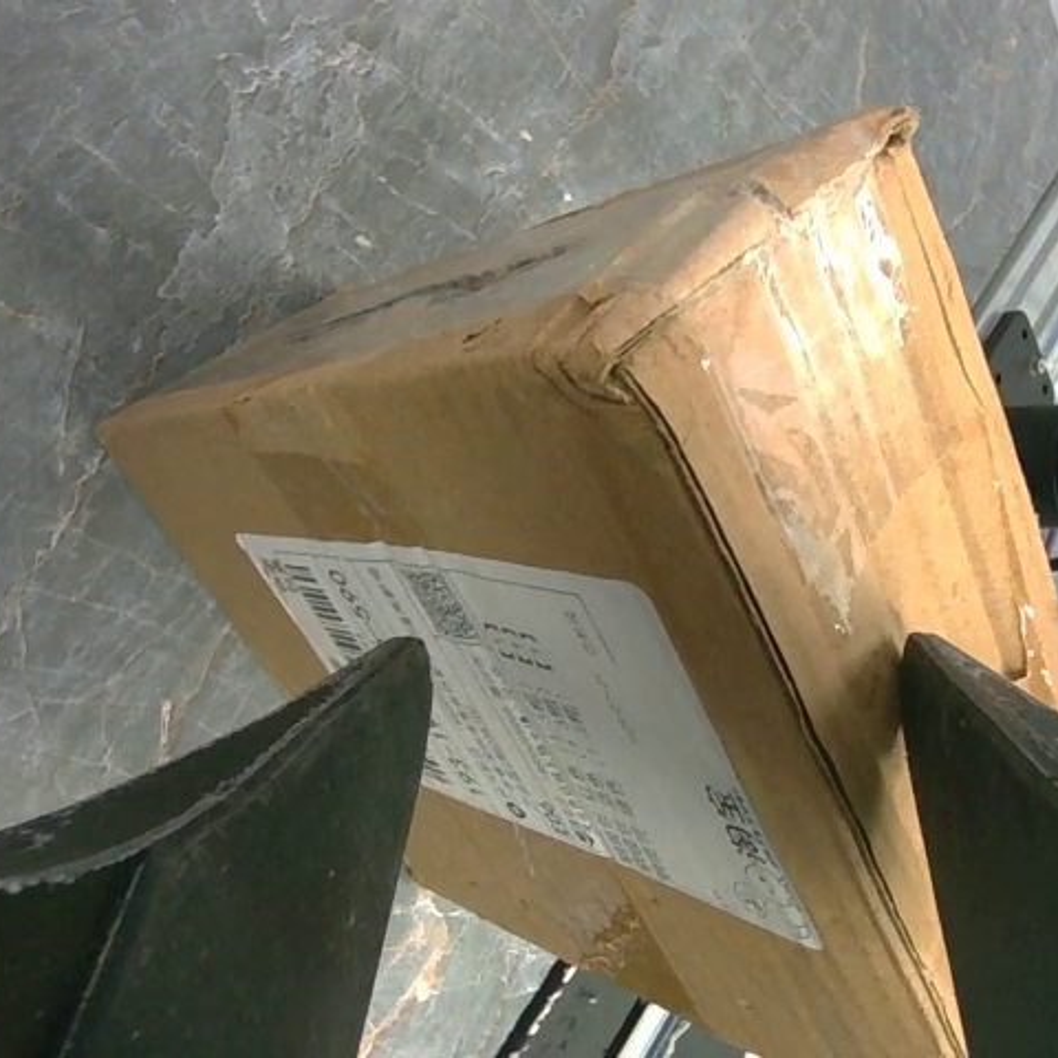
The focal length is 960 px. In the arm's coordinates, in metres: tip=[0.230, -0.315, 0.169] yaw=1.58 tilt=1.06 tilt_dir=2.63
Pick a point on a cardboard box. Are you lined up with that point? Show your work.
Cardboard box: at (613, 457)
Spot straight below the gripper: (659, 651)
Offset right in the picture ≈ -0.030 m
Offset up in the picture ≈ 0.028 m
Picture right, in the arm's axes = (cos(yaw), sin(yaw)) = (cos(1.58), sin(1.58)) = (-0.009, 1.000)
Picture up, in the arm's axes = (-sin(yaw), cos(yaw)) = (-1.000, -0.009)
Move = offset right · picture right + offset up · picture up = -0.030 · (-0.009, 1.000) + 0.028 · (-1.000, -0.009) = (-0.028, -0.030) m
New position = tip + move = (0.230, -0.315) + (-0.028, -0.030) = (0.202, -0.345) m
Distance to move = √((-0.028)² + (-0.030)²) = 0.041 m
Lined up (within 0.02 m)? 0.041 ≥ 0.02, so no
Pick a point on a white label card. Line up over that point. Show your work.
White label card: at (576, 743)
Spot straight below the gripper: (659, 651)
Offset right in the picture ≈ -0.005 m
Offset up in the picture ≈ -0.016 m
Picture right, in the arm's axes = (cos(yaw), sin(yaw)) = (cos(1.58), sin(1.58)) = (-0.009, 1.000)
Picture up, in the arm's axes = (-sin(yaw), cos(yaw)) = (-1.000, -0.009)
Move = offset right · picture right + offset up · picture up = -0.005 · (-0.009, 1.000) + (-0.016) · (-1.000, -0.009) = (0.016, -0.005) m
New position = tip + move = (0.230, -0.315) + (0.016, -0.005) = (0.246, -0.320) m
Distance to move = √(0.016² + (-0.005)²) = 0.017 m
Already lined up (within 0.02 m)? 0.017 < 0.02, so yes
